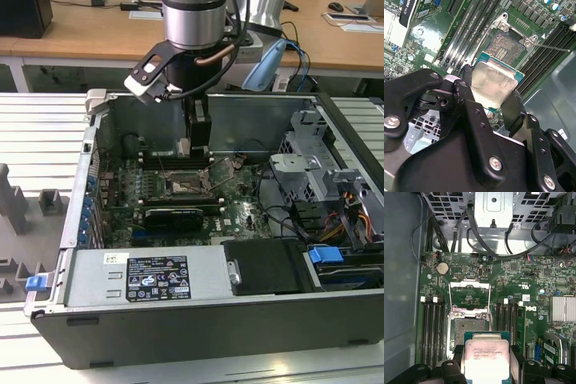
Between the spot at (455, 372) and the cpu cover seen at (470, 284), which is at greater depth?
The cpu cover seen at (470, 284)
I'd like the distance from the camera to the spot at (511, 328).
About 26.6 cm
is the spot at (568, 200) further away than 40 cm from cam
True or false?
False
